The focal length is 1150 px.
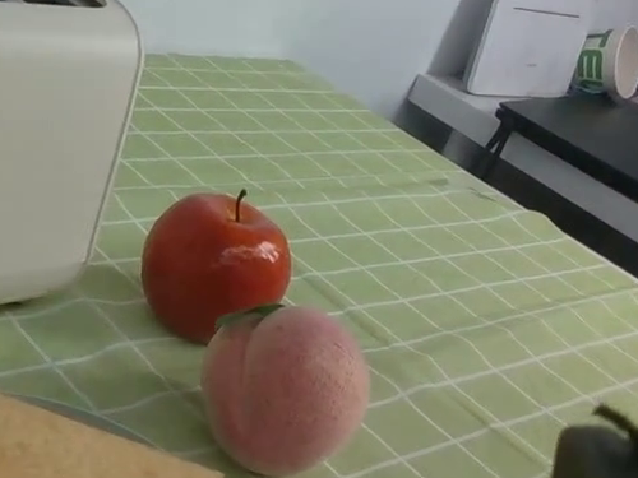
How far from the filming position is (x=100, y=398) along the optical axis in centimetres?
53.6

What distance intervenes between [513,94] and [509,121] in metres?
0.163

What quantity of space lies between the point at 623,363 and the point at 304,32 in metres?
0.541

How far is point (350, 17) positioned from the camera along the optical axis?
1.245 m

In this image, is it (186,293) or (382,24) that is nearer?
(186,293)

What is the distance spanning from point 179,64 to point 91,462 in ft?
2.201

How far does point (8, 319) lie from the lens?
1.859 ft

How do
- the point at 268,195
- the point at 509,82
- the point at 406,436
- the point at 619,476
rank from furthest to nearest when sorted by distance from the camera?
the point at 509,82
the point at 268,195
the point at 406,436
the point at 619,476

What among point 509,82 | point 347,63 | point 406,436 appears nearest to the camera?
point 406,436

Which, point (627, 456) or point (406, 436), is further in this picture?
point (406, 436)

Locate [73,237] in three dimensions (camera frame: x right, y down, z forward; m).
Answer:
(-0.118, 0.000, 0.544)

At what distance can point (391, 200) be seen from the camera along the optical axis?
0.946 m

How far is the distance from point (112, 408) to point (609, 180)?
0.854 m

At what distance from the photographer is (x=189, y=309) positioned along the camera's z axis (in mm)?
590

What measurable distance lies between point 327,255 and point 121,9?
1.024 ft

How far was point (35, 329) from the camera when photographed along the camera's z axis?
568 mm

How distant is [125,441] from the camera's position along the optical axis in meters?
0.465

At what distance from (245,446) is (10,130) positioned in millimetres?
174

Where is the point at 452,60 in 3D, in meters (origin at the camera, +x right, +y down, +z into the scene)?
(0.162, -0.219, 1.436)

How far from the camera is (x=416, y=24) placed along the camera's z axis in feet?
4.404

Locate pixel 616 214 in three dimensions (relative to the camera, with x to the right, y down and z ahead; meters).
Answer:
(0.310, -0.026, 1.258)

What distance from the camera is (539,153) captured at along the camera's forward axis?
4.365ft
